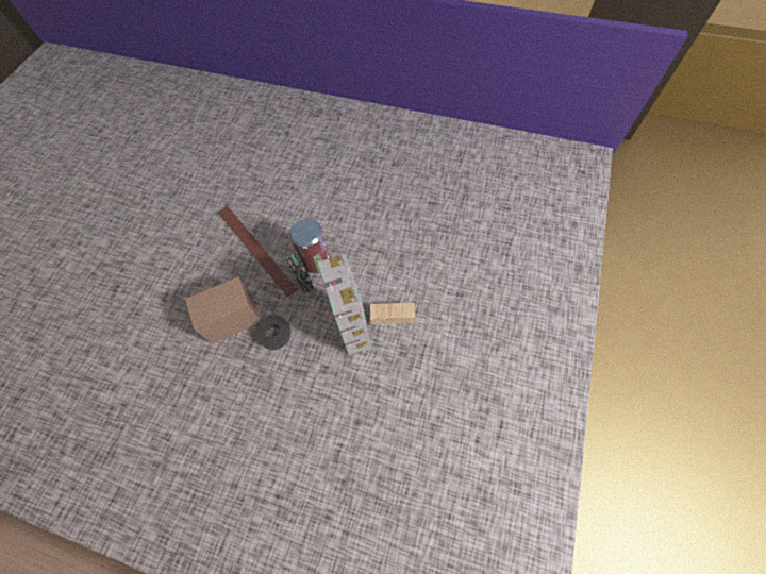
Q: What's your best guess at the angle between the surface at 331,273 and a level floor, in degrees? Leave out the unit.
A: 0
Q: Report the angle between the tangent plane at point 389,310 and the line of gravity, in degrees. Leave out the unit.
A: 90
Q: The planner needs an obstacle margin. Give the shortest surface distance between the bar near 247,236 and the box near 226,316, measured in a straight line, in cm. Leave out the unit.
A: 5.6
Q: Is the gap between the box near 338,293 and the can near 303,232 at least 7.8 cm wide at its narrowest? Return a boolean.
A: True
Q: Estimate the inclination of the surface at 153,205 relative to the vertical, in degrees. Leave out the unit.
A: 90
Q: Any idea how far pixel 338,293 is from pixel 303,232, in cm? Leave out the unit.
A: 23.8
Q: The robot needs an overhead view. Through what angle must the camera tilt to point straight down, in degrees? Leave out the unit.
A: 27
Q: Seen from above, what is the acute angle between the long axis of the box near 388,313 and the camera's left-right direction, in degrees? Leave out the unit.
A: 1
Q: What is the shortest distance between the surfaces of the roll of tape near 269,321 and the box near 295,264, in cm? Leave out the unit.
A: 7.2
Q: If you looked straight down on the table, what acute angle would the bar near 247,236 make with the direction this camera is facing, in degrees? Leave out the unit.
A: 36
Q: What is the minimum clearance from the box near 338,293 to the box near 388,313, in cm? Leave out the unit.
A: 1.6
